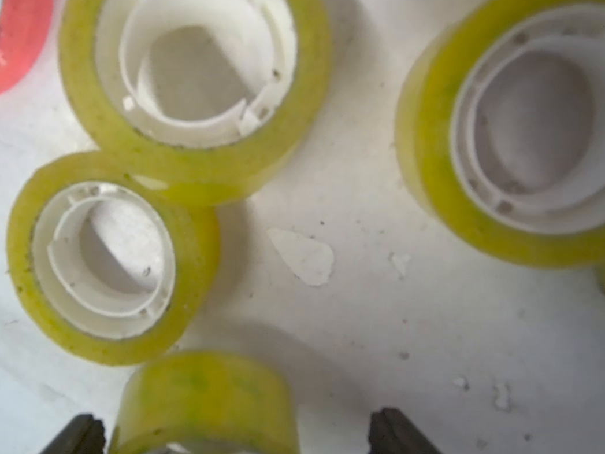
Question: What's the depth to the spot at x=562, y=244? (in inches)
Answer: 3.2 inches.

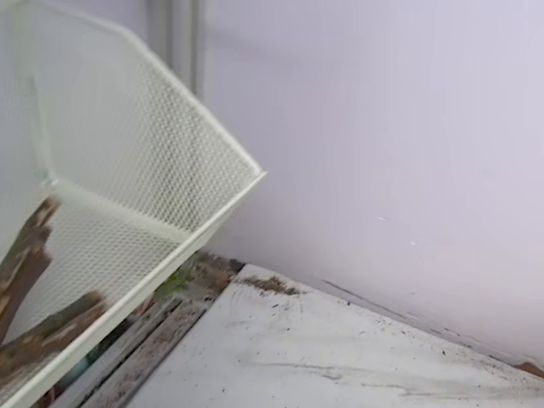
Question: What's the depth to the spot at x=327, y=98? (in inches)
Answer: 17.5 inches.

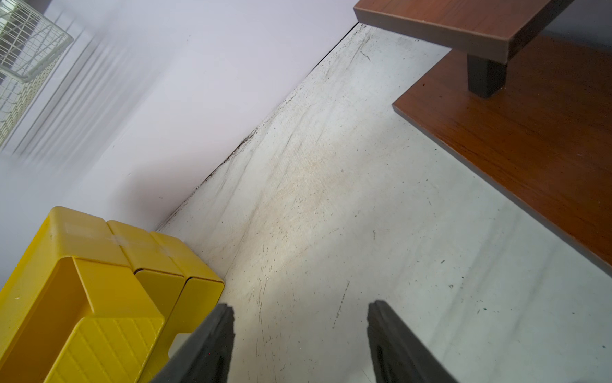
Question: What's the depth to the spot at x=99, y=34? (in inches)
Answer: 13.0 inches.

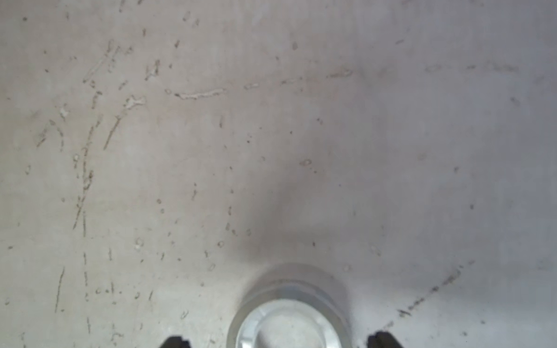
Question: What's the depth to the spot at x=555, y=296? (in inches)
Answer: 4.2 inches.

